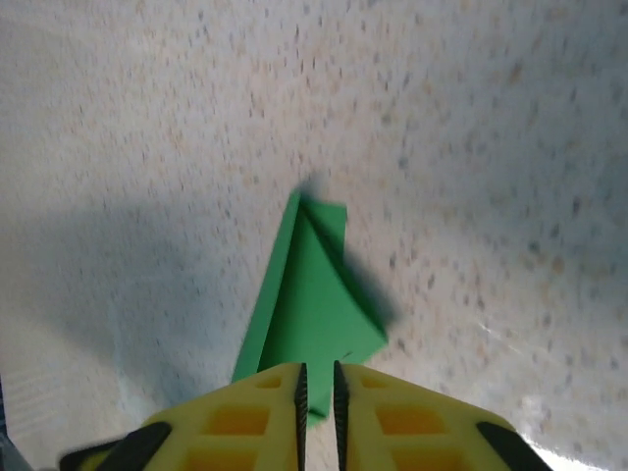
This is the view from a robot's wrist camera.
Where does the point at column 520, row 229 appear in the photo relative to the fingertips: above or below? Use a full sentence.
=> In the photo, the point at column 520, row 229 is above the fingertips.
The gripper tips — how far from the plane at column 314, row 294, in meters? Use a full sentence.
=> The distance separating the plane at column 314, row 294 from the fingertips is 0.077 m.
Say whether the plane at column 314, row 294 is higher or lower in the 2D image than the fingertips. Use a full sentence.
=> In the 2D image, the plane at column 314, row 294 appears higher than the fingertips.
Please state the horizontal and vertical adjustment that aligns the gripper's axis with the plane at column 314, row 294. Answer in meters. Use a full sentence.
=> To line the gripper up with the plane at column 314, row 294 in its own frame, it should move 0.002 m to the left and 0.024 m down.
